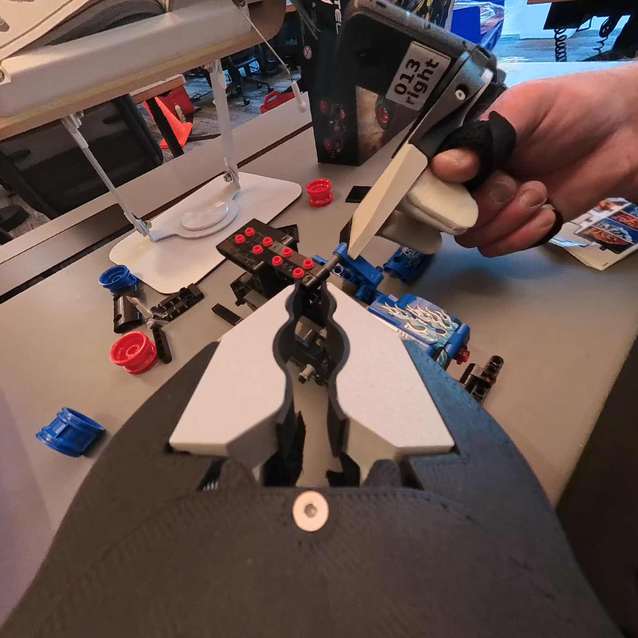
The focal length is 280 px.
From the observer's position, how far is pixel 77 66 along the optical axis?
0.189 metres

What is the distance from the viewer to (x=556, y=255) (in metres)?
0.237

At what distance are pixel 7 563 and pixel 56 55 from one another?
1.037ft

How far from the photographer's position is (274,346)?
9.2 centimetres

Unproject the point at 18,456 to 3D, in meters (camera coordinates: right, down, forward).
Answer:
(-0.221, 0.100, 0.205)

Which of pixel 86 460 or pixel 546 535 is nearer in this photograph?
pixel 546 535

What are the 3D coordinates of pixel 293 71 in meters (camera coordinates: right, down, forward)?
(-0.295, -2.793, 3.144)

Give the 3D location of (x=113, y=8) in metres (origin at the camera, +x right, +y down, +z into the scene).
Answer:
(-0.140, -0.212, 0.186)

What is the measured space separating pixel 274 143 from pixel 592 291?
1.615ft

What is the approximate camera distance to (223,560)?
44 mm

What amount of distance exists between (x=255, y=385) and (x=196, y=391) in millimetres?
16

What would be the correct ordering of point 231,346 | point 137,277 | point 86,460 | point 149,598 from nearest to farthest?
point 149,598 → point 231,346 → point 86,460 → point 137,277

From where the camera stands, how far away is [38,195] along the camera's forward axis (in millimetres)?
1014

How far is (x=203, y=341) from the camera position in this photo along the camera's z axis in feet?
0.799

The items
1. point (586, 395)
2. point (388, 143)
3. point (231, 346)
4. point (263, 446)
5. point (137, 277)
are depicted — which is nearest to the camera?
point (263, 446)

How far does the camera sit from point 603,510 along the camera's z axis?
0.128 metres

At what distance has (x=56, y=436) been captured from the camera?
17.8cm

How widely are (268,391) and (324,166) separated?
1.342ft

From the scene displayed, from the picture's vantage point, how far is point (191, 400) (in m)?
0.073

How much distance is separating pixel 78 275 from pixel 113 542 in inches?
15.84

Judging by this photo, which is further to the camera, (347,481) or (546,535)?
(347,481)

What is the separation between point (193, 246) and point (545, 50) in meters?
3.986

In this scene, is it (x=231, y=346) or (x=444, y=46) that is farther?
(x=444, y=46)
